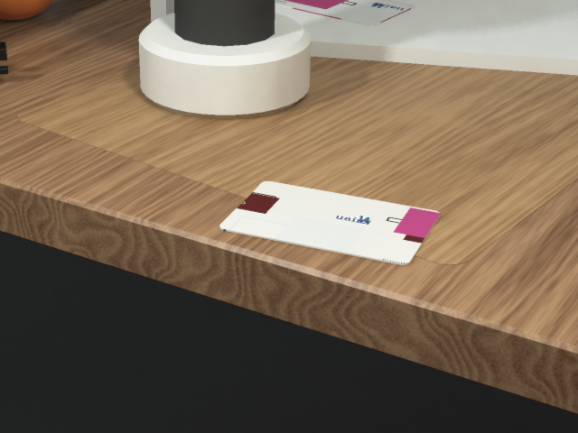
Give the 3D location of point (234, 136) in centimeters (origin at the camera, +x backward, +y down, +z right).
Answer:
(-64.3, -4.1, -2.8)

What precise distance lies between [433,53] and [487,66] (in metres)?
0.03

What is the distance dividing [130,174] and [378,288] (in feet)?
0.50

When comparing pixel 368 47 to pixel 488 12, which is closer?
pixel 368 47

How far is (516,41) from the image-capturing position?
76.0cm

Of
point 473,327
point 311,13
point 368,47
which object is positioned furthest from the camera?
point 311,13

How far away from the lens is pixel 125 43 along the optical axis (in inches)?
30.41

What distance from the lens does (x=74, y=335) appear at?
1.64 meters

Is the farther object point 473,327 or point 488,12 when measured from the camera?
point 488,12

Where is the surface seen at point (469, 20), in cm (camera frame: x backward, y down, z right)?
(-79.5, -12.4, 11.3)

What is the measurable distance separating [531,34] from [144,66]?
0.811 ft

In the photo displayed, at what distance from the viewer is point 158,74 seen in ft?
2.18

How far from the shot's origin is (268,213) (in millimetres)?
562

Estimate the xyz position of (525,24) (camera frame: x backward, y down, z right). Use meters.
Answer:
(-0.789, -0.120, 0.148)

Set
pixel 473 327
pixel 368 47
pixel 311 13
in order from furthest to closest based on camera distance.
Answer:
pixel 311 13 > pixel 368 47 > pixel 473 327

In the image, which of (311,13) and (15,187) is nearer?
(15,187)

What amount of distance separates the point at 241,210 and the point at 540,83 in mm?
239

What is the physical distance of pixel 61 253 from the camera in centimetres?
184.6

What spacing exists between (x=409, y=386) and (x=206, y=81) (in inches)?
37.80

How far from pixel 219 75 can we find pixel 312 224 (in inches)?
5.13

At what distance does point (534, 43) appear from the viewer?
0.76 m

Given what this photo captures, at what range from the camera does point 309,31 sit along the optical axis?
2.526ft

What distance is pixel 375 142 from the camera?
639 mm
